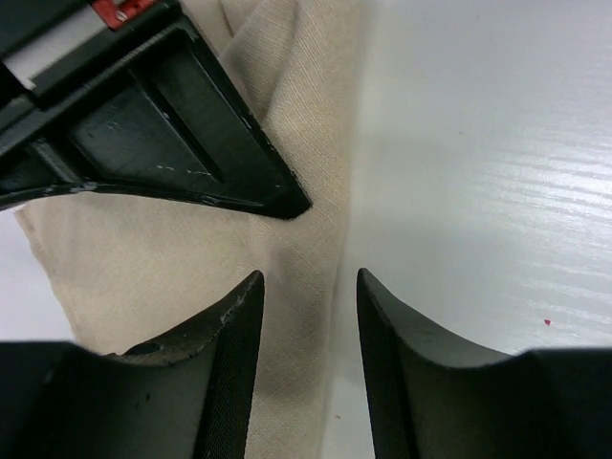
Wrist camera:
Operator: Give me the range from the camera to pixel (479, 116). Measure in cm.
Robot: approximately 14.6 cm
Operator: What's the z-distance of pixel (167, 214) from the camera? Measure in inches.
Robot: approximately 8.5 in
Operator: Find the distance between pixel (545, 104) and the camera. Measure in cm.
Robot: approximately 13.7 cm
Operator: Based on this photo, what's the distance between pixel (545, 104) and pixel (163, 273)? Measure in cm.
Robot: approximately 20.1 cm
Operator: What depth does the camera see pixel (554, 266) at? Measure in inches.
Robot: approximately 5.3 in
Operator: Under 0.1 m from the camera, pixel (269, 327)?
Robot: nope
